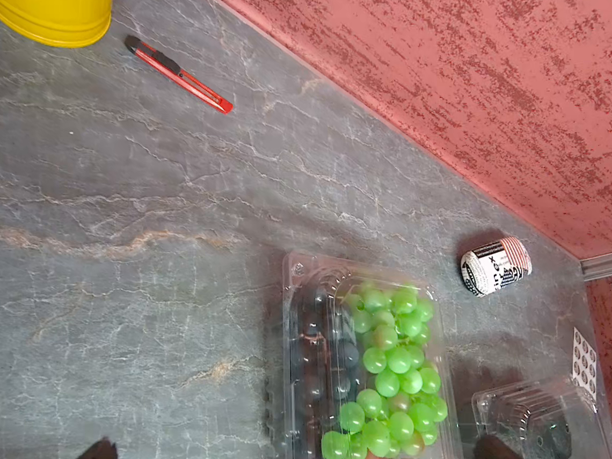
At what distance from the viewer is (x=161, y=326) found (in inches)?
10.40

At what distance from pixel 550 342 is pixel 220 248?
56.9 centimetres

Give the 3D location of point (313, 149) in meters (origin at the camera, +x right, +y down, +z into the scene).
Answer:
(0.008, -0.084, 0.418)

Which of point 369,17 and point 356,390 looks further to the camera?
point 369,17

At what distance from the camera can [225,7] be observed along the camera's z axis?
16.46 inches

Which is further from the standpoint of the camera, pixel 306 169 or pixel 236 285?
pixel 306 169

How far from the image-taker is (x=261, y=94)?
0.400 metres

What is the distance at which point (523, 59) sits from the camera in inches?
17.53

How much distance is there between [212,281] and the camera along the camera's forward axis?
298 mm

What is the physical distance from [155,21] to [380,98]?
0.992ft

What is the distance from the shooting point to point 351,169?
44.4cm

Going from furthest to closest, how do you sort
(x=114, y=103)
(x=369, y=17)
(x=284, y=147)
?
(x=369, y=17)
(x=284, y=147)
(x=114, y=103)

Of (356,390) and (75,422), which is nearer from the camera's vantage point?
(75,422)

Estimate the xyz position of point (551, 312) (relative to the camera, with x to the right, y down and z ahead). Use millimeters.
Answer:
(417, 134, 622)

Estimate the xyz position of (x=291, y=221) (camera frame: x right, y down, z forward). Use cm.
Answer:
(-1.5, -0.6, 36.8)

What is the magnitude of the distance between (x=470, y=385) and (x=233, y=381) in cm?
31.7

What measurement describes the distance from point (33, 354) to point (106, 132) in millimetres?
162

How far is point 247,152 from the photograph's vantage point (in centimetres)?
36.4

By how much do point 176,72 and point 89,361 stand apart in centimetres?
24.1

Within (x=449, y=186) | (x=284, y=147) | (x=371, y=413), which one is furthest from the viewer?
(x=449, y=186)

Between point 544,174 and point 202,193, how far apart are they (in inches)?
21.92

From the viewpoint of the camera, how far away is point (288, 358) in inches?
9.86

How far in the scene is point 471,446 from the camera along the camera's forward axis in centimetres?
35.7
